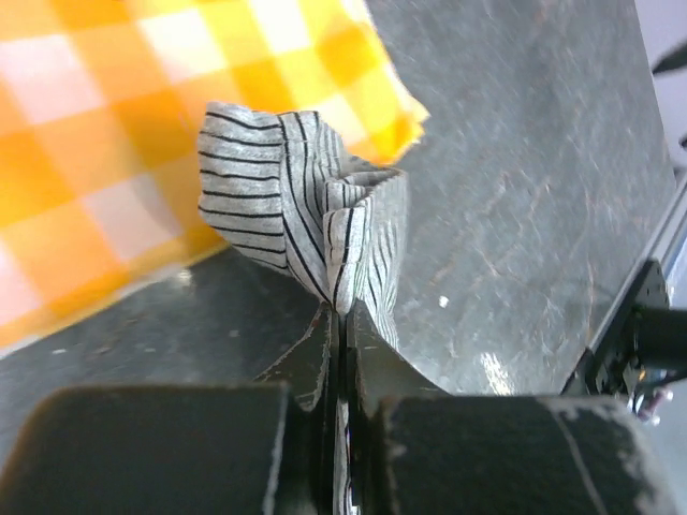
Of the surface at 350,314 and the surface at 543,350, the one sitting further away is the surface at 543,350.
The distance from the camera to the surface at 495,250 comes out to 11.7 in.
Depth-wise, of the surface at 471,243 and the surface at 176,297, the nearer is the surface at 176,297.
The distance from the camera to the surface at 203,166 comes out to 5.4 in.
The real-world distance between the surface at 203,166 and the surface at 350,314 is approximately 2.7 in.
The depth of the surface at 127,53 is 6.1 in.
